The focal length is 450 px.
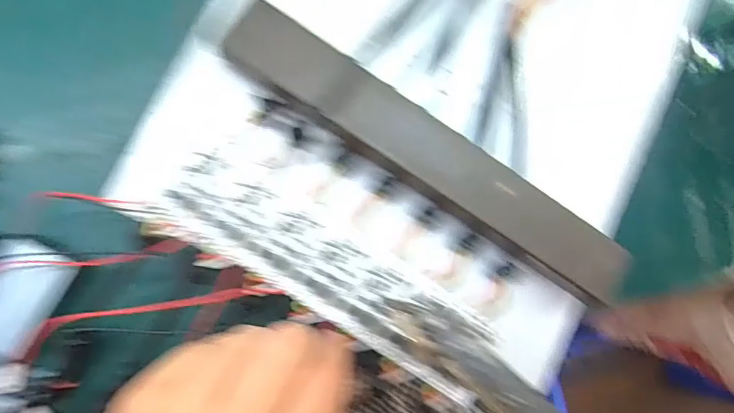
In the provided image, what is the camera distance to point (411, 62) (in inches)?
8.68

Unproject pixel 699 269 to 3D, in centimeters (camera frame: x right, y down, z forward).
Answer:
(20.7, 3.9, 28.1)

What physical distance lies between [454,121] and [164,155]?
13.5cm

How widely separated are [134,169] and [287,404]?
0.121m

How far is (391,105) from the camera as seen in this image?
201 millimetres

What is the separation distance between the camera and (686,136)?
0.921ft

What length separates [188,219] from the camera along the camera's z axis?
19.9 cm

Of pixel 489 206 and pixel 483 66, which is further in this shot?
pixel 483 66

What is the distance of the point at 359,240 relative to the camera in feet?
0.687

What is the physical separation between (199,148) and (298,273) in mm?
71

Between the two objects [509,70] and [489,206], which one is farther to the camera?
[509,70]

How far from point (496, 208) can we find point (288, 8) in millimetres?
130

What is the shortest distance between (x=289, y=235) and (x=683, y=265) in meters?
0.246

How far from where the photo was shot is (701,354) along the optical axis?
601 mm

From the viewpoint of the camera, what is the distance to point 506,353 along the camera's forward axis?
0.712 feet

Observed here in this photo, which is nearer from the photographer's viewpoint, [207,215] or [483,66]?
[207,215]

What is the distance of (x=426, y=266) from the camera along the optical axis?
21.3 cm

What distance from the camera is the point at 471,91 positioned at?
224mm

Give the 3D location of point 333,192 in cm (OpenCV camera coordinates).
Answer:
(-1.5, -0.7, 20.7)

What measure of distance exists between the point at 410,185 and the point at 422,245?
0.095 ft

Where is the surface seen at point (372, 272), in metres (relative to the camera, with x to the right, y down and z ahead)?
(0.003, 0.031, 0.210)
